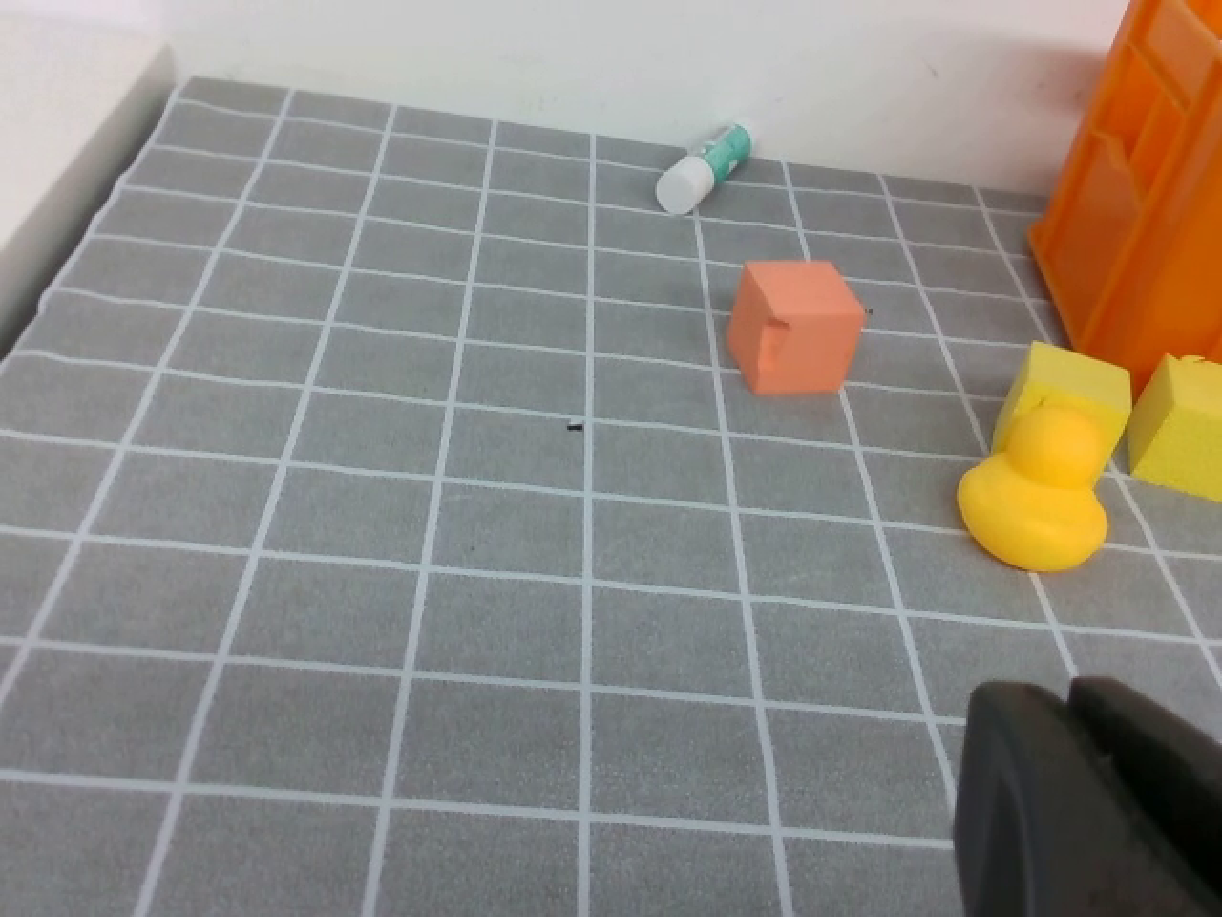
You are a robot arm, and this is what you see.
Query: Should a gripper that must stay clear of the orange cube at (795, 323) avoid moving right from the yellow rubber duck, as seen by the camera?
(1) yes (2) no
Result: 2
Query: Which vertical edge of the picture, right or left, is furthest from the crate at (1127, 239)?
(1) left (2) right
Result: 1
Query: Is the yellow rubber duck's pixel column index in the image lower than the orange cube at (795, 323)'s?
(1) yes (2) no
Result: 2
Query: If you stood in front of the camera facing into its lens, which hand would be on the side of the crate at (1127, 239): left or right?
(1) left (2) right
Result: 1
